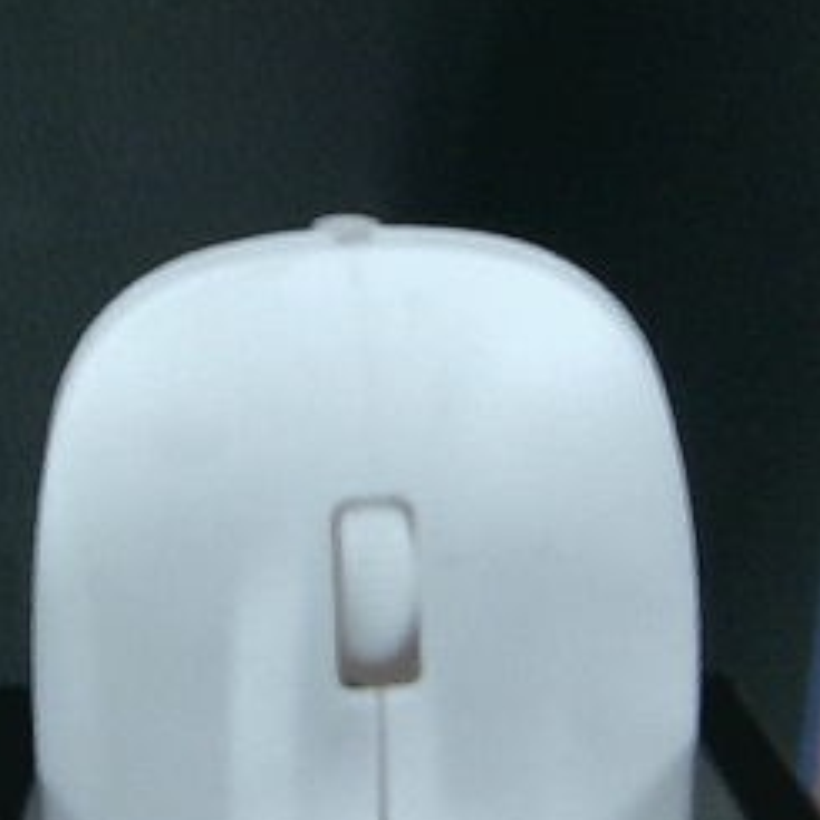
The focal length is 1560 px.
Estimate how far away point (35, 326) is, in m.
0.209
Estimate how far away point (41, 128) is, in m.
0.203
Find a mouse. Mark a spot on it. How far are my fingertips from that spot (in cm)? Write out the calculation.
Where the fingertips would meet: at (355, 761), depth ≈ 16.0 cm
Mouse: at (373, 654), depth ≈ 13.6 cm
Ahead = object depth − fingertip depth = 13.6 − 16.0 = -2.4 cm
Right of the fingertips ≈ 0.0 cm
Down from the fingertips ≈ -1.8 cm
Total distance = √(ahead² + right² + down²) = √((-2.4)² + 0.0² + (-1.8)²) = 3.0 cm
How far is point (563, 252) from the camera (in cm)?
20.7
